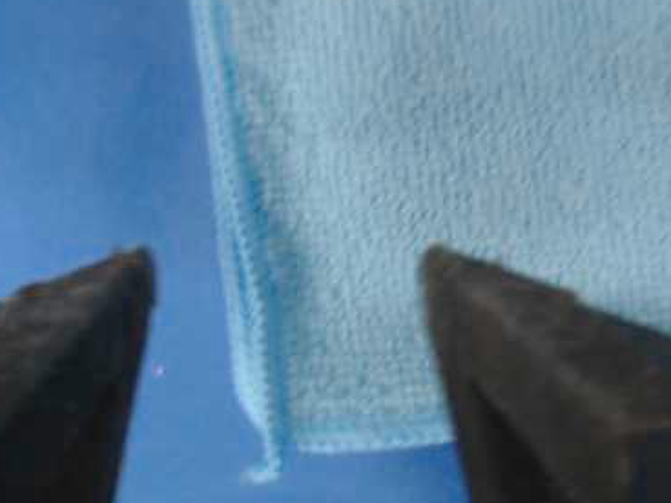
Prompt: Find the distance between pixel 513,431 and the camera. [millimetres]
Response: 130 mm.

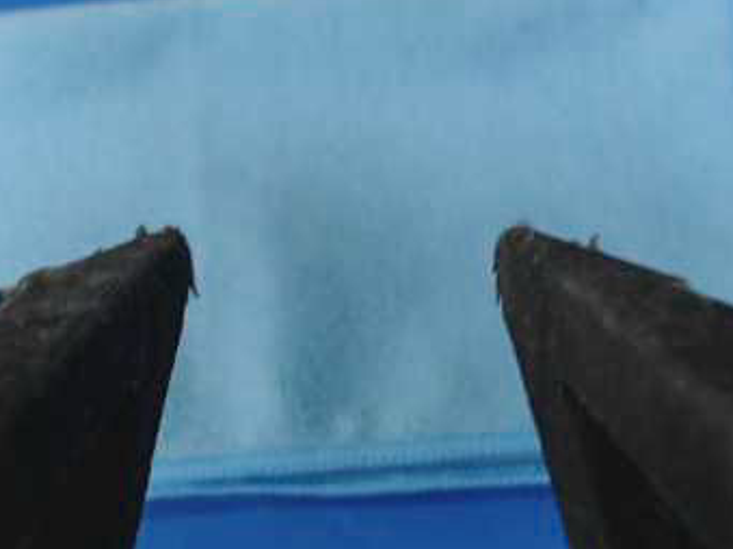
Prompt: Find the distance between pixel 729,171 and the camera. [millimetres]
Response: 360 mm.

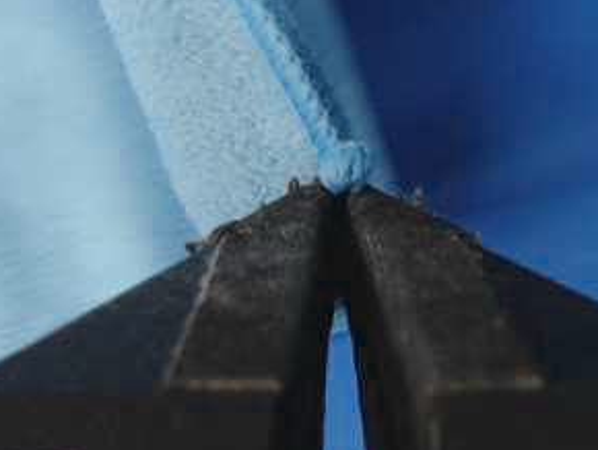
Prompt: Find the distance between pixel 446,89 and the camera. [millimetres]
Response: 235 mm.

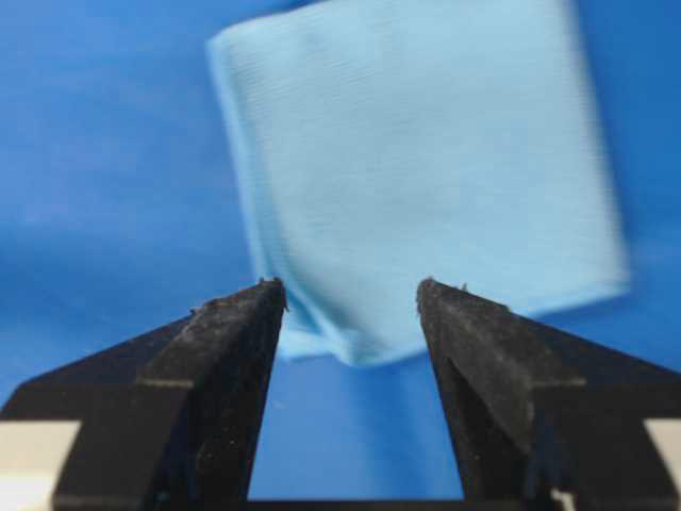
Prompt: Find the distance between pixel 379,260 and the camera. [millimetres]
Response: 270 mm.

